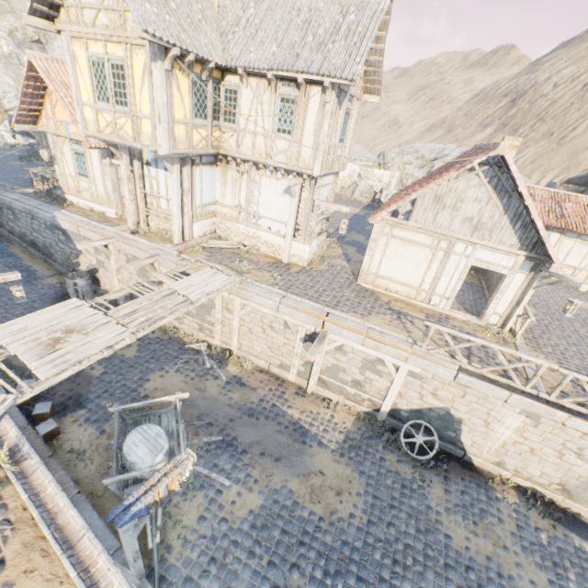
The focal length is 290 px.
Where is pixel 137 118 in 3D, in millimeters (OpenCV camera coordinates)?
(-5262, -5910, 9875)

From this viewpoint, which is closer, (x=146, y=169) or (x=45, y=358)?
(x=45, y=358)

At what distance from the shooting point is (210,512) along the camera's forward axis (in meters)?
7.60

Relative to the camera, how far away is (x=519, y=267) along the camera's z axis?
10.2m

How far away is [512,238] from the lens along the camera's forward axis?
32.3 feet

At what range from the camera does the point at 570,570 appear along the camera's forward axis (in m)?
7.75

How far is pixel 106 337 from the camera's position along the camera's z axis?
744 cm

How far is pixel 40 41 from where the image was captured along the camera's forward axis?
113 feet

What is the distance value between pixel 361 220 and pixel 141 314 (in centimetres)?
1822

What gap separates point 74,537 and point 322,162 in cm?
1178

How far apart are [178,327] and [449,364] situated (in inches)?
432

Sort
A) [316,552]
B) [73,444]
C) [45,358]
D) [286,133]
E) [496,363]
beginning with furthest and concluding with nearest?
[286,133] → [496,363] → [73,444] → [316,552] → [45,358]

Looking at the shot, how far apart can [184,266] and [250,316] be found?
3.22 m

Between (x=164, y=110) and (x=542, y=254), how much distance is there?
13230mm

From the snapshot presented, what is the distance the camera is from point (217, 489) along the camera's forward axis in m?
8.08

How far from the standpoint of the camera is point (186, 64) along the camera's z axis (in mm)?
9430

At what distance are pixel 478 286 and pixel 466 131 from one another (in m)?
61.1

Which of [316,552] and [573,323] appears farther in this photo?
[573,323]

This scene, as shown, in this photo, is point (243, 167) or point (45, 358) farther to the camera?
point (243, 167)

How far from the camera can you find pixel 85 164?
47.6 feet

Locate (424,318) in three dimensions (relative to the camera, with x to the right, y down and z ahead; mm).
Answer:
(5024, 934, 11281)

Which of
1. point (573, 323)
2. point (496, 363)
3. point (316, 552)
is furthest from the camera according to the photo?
point (573, 323)

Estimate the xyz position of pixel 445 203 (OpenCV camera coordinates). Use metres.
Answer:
(5.27, -3.16, 10.25)
